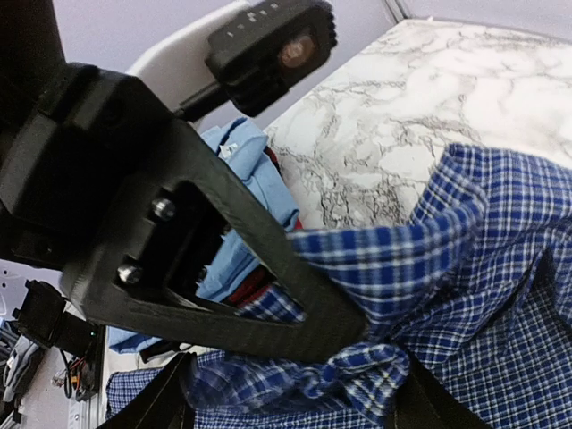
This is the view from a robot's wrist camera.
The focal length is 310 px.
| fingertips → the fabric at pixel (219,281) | 0.163 meters |
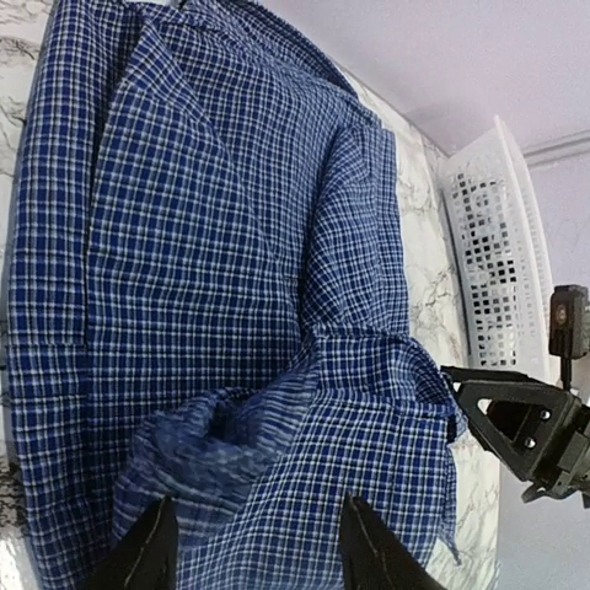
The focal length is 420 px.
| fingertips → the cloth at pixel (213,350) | 0.097 meters |
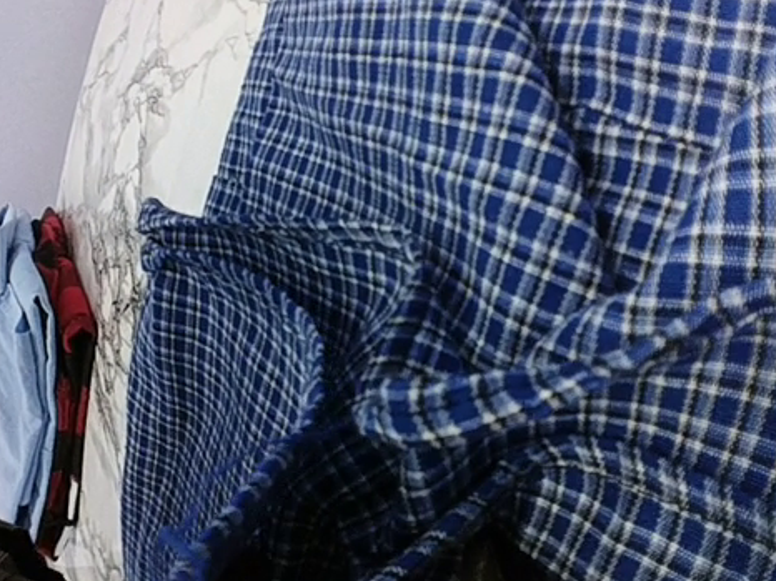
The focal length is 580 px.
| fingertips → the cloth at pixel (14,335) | 0.322 meters |
